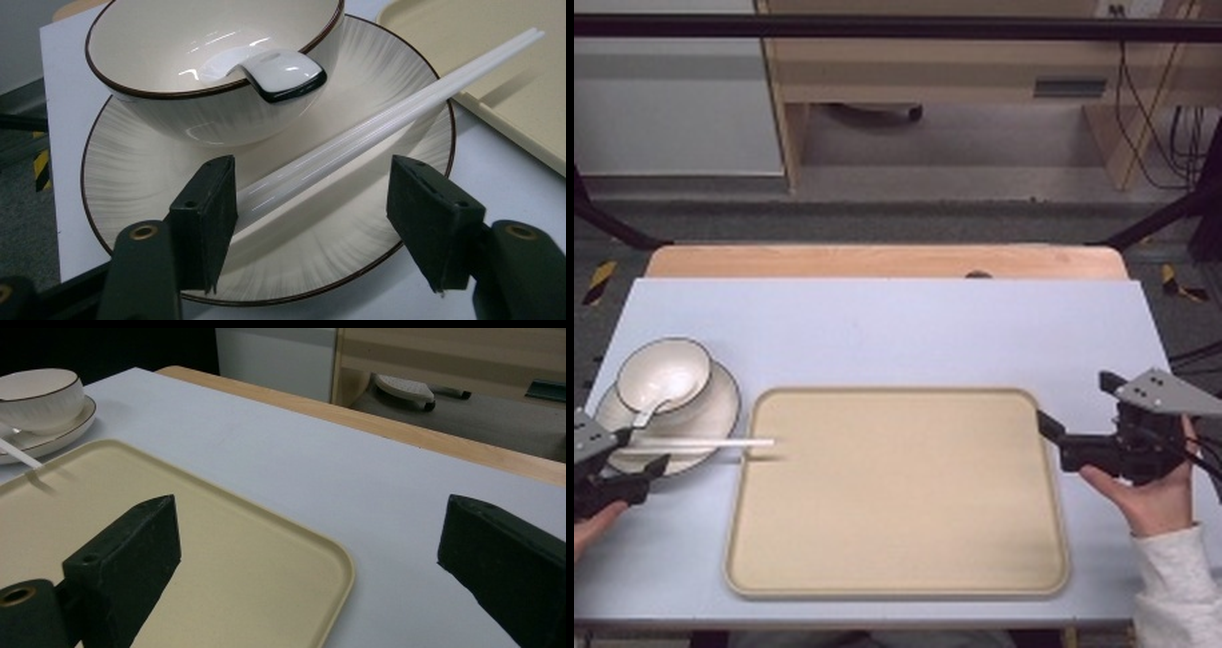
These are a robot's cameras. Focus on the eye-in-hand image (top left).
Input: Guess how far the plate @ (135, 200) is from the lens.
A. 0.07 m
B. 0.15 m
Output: B. 0.15 m
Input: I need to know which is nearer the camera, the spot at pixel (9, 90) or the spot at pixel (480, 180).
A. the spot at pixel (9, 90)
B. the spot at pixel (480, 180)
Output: B. the spot at pixel (480, 180)
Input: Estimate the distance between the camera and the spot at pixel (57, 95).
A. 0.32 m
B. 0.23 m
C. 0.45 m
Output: B. 0.23 m
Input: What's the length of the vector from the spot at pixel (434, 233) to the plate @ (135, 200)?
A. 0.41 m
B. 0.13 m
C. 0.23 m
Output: B. 0.13 m
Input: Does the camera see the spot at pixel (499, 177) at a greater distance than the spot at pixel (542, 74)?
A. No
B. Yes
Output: A. No
